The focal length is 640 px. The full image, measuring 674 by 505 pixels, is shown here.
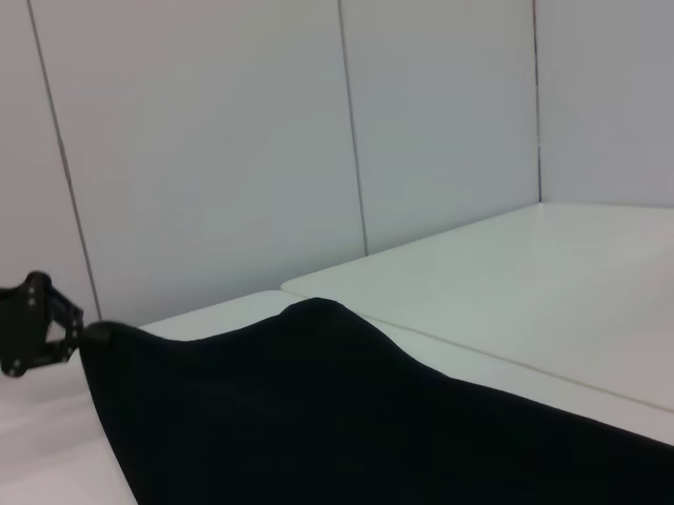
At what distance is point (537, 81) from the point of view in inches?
44.24

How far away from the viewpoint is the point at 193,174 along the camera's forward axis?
2.708 feet

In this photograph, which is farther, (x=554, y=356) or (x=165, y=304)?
(x=165, y=304)

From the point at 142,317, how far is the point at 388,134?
448 mm

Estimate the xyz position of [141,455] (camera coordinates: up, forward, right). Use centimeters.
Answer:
(-14.2, 45.2, -14.2)

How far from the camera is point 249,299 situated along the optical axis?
0.82m

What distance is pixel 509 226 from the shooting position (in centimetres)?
103.8

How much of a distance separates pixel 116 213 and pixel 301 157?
10.40 inches

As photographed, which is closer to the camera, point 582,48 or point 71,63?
point 71,63

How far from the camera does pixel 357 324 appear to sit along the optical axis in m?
0.62

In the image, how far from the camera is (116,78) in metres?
0.76

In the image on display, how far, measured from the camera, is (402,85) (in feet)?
3.21

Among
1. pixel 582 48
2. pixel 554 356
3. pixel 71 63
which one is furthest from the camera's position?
pixel 582 48

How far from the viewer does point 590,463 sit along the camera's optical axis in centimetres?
37.9

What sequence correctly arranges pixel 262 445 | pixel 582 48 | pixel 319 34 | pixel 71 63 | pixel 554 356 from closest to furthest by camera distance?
pixel 262 445, pixel 554 356, pixel 71 63, pixel 319 34, pixel 582 48

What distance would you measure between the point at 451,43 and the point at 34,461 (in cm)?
83.0

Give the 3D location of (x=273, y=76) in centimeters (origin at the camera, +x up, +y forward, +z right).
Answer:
(24.0, 86.4, -9.4)

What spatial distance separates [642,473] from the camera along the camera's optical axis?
0.36 meters

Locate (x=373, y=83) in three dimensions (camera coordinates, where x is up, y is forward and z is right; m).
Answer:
(0.253, 0.949, 0.045)

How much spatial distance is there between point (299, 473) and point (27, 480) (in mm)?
195

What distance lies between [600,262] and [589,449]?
43.9cm

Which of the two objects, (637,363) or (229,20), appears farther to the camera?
(229,20)

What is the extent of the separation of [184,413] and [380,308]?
28.3 cm
